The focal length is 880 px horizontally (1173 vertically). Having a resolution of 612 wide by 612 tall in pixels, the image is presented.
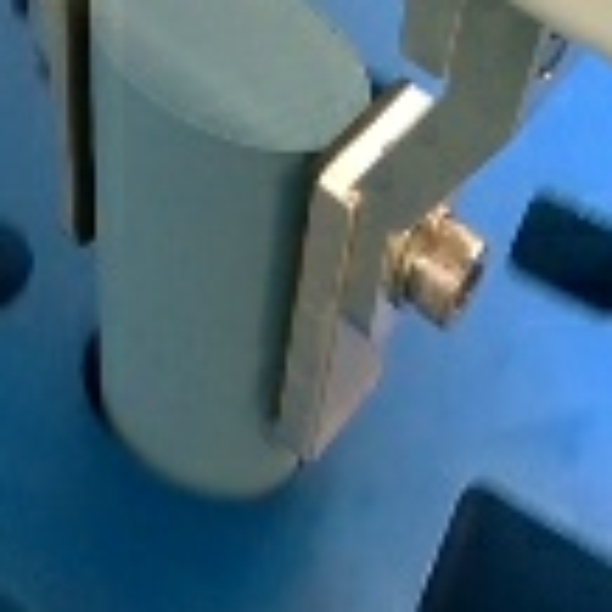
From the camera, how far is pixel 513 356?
0.591 feet

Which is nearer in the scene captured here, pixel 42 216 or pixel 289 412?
pixel 289 412

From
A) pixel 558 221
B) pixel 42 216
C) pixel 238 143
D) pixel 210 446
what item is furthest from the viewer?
pixel 558 221

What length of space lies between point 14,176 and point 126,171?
7.6 centimetres

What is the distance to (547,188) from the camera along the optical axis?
0.21 m

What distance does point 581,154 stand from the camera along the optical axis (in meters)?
0.22

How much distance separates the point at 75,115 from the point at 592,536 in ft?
0.34

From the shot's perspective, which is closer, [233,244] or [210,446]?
[233,244]

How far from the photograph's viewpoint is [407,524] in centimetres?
15.6

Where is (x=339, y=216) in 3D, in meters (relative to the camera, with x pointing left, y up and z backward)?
(-0.004, 0.008, -0.117)

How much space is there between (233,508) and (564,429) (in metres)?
0.06

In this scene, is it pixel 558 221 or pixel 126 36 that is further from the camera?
pixel 558 221

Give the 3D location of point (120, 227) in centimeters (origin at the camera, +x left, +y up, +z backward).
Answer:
(2.8, 0.9, -13.5)

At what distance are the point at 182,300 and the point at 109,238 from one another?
1.5 centimetres

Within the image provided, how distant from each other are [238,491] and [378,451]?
27mm

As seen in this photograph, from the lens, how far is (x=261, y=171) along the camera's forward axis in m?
0.12

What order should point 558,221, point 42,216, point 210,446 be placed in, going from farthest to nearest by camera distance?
point 558,221, point 42,216, point 210,446

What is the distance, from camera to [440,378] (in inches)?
6.88

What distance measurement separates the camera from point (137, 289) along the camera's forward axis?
13.7 cm

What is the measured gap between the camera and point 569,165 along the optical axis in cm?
21.4

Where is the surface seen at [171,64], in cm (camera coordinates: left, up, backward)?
(1.9, 2.5, -12.5)

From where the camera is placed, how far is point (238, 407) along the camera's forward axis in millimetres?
144

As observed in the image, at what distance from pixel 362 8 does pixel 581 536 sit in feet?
0.40
